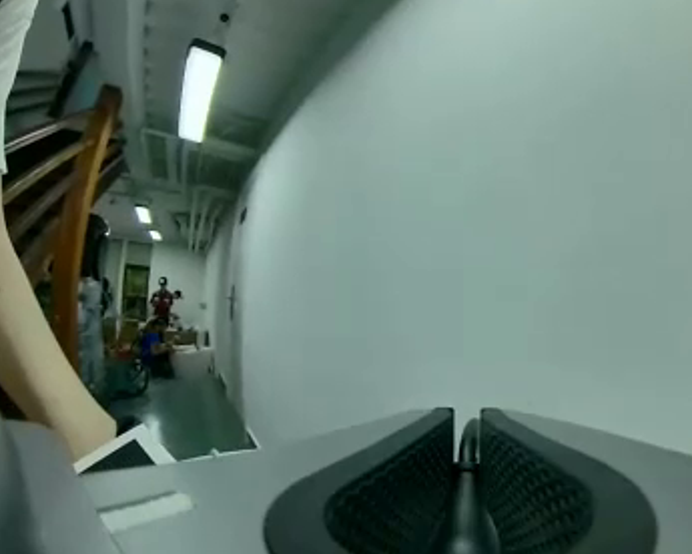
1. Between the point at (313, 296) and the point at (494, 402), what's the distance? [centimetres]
80.6cm
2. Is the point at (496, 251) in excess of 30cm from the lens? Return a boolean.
True
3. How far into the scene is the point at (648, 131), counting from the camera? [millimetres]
232mm
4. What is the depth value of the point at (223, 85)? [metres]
2.322m
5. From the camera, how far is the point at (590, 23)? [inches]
11.7in
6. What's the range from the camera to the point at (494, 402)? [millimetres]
435mm
